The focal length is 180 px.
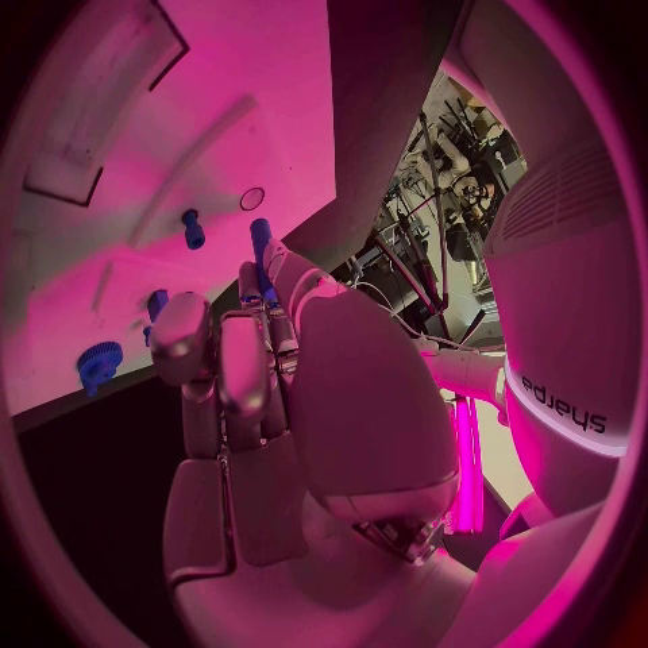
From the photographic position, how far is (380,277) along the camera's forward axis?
1498 millimetres

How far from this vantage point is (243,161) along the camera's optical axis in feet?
0.309

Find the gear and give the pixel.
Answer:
(99, 365)

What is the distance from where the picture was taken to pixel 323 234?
0.314 meters

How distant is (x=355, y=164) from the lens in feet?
0.581

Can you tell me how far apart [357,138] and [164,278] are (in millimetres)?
207

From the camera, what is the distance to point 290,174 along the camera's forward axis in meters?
0.135

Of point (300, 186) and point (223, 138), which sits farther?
point (300, 186)

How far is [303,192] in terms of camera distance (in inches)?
6.63

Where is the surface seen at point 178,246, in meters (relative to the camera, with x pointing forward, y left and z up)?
(0.112, 0.109, 0.048)

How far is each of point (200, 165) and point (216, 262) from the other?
0.105 m

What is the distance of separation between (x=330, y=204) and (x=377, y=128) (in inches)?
4.17

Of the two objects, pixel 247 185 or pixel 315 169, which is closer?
pixel 247 185

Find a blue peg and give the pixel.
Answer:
[261,250]

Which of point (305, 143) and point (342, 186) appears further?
point (342, 186)

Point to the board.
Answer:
[162,162]

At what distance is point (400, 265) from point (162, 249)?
66.3cm

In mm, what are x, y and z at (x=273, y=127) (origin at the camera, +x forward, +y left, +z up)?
(86, 28, 98)

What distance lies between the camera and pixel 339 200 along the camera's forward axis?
235 mm

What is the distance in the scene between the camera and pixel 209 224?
0.119 m
